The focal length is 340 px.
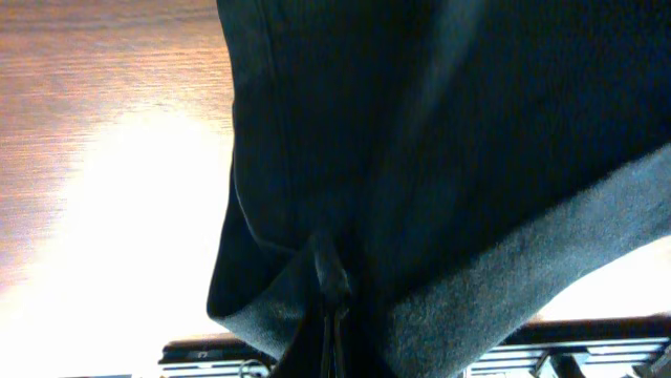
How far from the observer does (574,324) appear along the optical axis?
368mm

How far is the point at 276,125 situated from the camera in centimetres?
19.5

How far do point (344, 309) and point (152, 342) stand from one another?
37.9 cm

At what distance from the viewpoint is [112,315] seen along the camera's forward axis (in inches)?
13.25

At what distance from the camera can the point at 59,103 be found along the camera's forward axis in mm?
204

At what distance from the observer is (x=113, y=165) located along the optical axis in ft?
0.76

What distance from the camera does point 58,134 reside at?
0.22 m

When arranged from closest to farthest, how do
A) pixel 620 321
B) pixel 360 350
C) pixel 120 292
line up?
pixel 360 350 < pixel 120 292 < pixel 620 321

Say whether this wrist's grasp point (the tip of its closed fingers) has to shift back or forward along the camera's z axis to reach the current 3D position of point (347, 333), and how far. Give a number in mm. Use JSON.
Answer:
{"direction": "back", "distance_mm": 26}

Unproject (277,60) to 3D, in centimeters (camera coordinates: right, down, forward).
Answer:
(-3.2, -7.0, 18.4)

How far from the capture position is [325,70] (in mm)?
186

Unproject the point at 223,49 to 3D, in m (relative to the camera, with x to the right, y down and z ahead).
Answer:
(-0.063, -0.078, 0.188)

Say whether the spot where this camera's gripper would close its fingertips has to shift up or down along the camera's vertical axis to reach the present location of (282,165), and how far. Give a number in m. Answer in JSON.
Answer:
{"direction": "up", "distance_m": 0.048}

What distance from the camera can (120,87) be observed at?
7.85 inches

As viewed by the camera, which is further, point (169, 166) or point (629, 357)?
point (629, 357)

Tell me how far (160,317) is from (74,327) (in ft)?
0.31

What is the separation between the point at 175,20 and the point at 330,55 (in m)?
0.08

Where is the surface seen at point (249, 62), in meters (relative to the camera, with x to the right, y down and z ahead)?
(-0.048, -0.070, 0.187)

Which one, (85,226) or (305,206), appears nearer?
(305,206)

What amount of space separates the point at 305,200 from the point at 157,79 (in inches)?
4.38

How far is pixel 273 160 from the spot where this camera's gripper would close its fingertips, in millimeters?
120

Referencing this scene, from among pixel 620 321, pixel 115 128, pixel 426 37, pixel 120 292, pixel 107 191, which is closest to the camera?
pixel 426 37

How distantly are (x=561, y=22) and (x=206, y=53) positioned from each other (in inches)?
7.56

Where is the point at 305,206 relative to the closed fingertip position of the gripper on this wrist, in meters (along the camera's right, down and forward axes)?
(-0.017, -0.024, 0.105)

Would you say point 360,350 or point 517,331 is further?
point 517,331

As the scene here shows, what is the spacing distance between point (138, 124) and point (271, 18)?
4.33 inches

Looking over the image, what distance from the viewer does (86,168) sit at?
0.23 m
